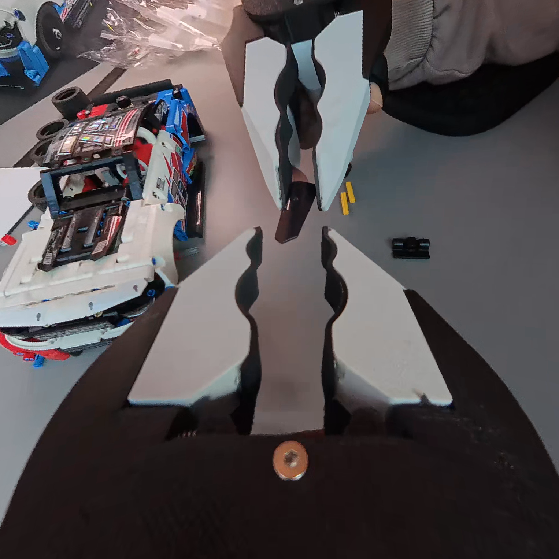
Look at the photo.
- camera to the spot at pixel [65, 206] distance pls
Answer in cm. Tell me briefly.
- Close to 22.3cm.
- camera to the spot at pixel [143, 68] distance pls
Answer in cm. Tell me briefly.
- Close to 45.4cm.
- camera to the spot at pixel [417, 358] distance pls
Answer in cm. Tell me briefly.
- Close to 7.3cm.
- camera to the spot at pixel [474, 259] distance pls
Answer in cm. Tell me briefly.
- Close to 19.4cm.
